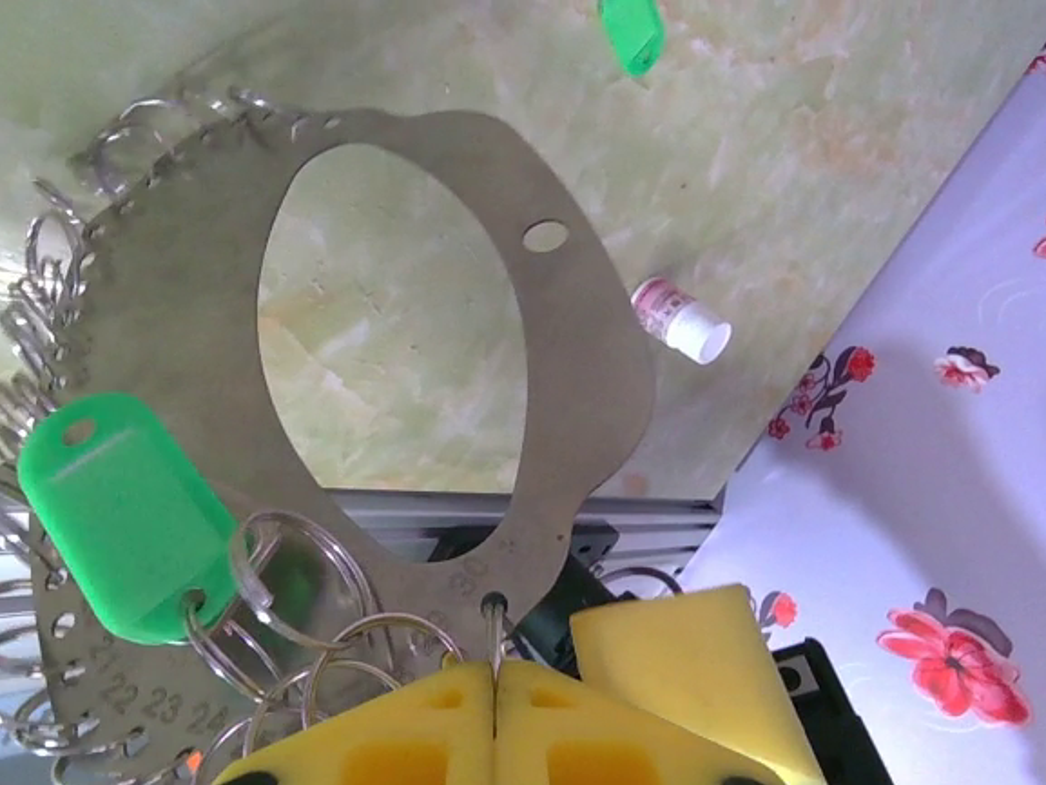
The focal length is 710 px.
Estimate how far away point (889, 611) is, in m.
0.632
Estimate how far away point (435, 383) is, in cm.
33.1
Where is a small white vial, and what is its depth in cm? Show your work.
Location: (673, 316)
Endpoints: (635, 291), (722, 349)
Size in pixels = √((722 - 635)² + (349 - 291)²) = 105 px
True size ≈ 5.6 cm
Depth = focal length · true size / size in pixels = 710 · 5.6 / 105 = 37.9 cm
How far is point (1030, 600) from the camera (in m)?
0.571
